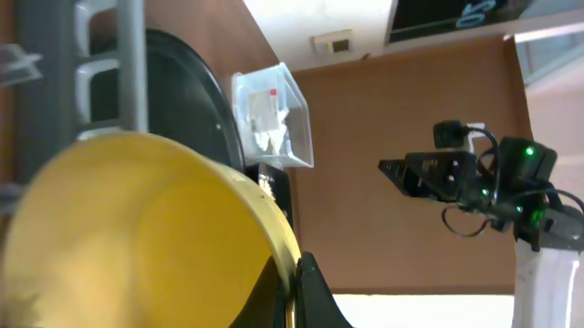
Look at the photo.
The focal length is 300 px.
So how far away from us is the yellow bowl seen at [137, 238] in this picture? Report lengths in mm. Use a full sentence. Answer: The z-distance from the camera to the yellow bowl seen at [137, 238] is 150 millimeters.
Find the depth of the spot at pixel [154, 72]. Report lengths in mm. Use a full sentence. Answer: From the lens, the spot at pixel [154, 72] is about 337 millimeters away.
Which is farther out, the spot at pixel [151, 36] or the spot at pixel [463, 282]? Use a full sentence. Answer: Checking the spot at pixel [151, 36] against the spot at pixel [463, 282], the farther from the camera turns out to be the spot at pixel [463, 282].
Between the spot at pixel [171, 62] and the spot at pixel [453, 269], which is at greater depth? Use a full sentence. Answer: Depth comparison of the spot at pixel [171, 62] and the spot at pixel [453, 269]: the farther is the spot at pixel [453, 269].
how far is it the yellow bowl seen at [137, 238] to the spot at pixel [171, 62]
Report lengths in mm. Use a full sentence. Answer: The Euclidean distance from the yellow bowl seen at [137, 238] to the spot at pixel [171, 62] measures 287 millimeters.
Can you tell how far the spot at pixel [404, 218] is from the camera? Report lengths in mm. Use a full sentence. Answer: From where the picture was taken, the spot at pixel [404, 218] is about 1005 millimeters away.
